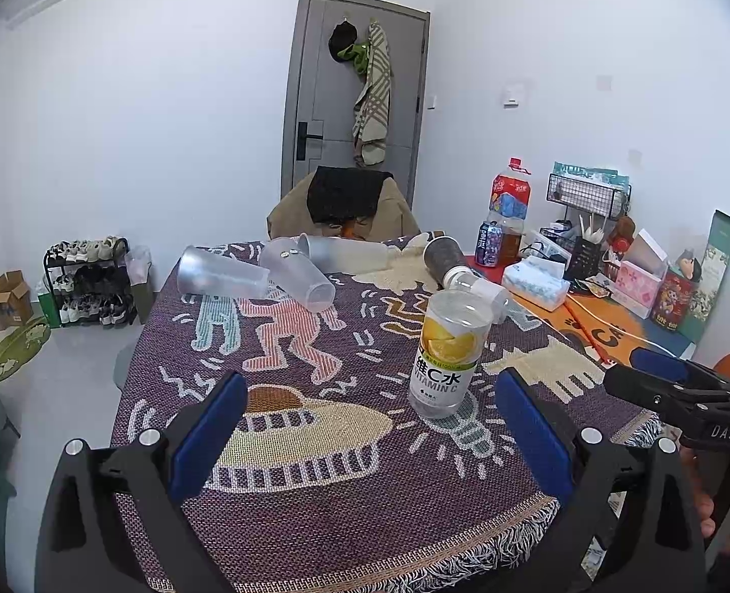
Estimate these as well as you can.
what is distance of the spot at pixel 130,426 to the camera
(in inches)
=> About 8.7in from the camera.
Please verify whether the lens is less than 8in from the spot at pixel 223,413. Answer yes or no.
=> Yes.
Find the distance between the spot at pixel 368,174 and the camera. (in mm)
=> 1156mm from the camera.
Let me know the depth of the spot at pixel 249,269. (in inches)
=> Looks like 19.3in.
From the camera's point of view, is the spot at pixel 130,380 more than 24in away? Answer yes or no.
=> No.
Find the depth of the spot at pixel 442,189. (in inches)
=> Depth: 68.4in.
